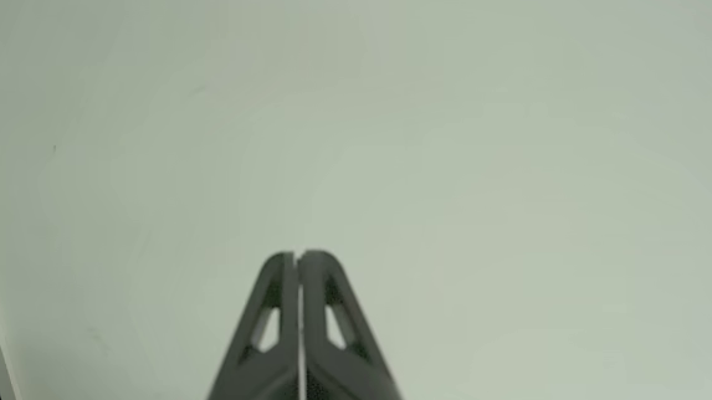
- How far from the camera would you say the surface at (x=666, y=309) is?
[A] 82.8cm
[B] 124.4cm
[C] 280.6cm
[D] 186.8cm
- A
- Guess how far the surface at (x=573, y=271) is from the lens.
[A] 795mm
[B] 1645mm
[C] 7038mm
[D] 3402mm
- A
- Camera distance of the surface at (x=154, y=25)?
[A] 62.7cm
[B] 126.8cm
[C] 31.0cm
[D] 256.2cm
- A
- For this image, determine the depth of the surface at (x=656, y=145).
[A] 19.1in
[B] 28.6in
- B
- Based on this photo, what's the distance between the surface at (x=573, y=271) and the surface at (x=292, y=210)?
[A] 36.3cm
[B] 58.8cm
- A
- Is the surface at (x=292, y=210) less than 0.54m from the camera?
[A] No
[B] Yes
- A
